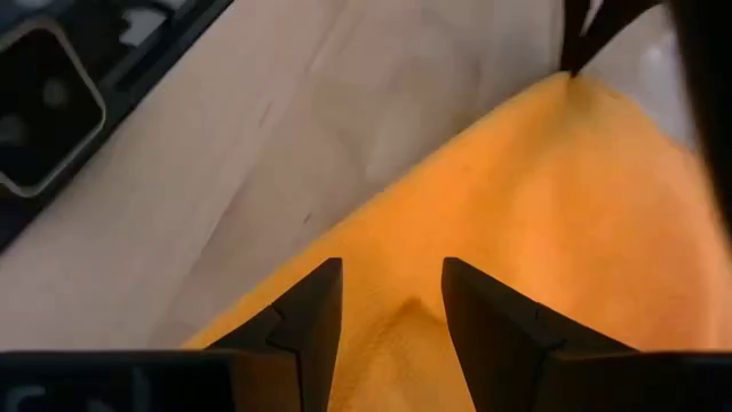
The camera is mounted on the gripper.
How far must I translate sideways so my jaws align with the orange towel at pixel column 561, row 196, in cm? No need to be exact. 9 centimetres to the right
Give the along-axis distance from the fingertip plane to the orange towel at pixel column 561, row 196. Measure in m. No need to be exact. 0.08 metres
